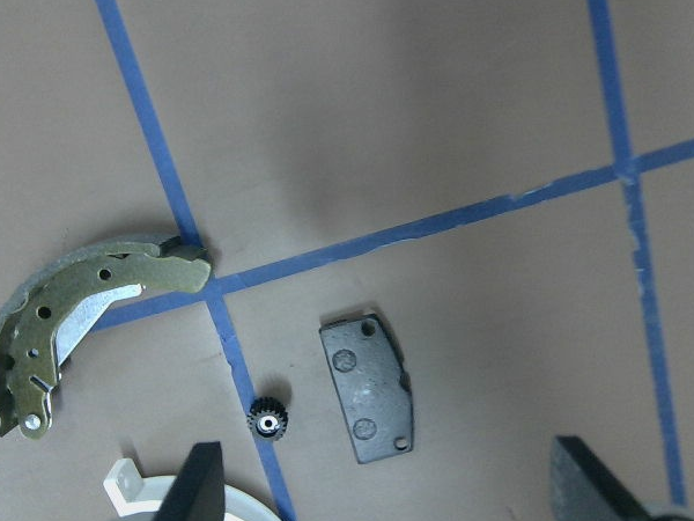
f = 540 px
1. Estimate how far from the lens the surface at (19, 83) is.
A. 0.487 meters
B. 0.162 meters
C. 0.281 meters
C
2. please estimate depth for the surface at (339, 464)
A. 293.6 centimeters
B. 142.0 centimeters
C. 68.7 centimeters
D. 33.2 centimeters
D
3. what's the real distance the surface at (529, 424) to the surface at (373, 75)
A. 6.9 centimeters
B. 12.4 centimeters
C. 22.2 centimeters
C
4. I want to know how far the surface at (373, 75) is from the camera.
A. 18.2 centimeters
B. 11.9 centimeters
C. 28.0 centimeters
C
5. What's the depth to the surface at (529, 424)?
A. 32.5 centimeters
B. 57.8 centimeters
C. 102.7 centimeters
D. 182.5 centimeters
A
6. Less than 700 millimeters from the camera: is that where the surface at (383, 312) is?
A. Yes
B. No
A
